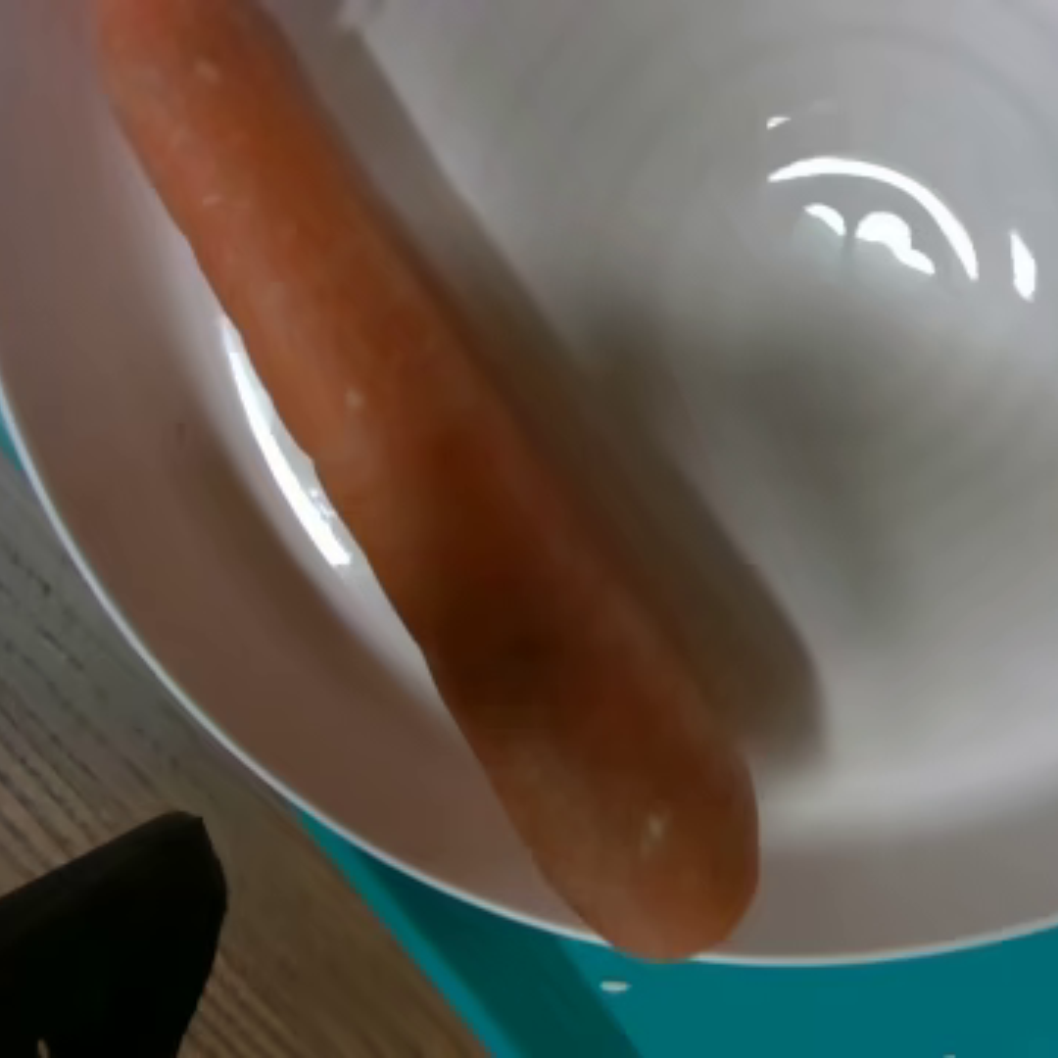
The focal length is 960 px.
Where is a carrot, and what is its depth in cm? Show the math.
Position in the image: (565, 677)
Opposite edges: (337, 510), (508, 412)
Apparent span = sqrt((508 - 337)^2 + (510 - 412)^2) = 197 px
True span: about 2.2 cm
Depth = focal length * true span / apparent span = 960 * 2.2 / 197 = 10.7 cm
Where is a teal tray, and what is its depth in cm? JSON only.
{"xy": [1021, 997], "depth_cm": 18.0}
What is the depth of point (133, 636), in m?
0.117
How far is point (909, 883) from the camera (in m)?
0.142
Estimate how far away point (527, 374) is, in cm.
12.3
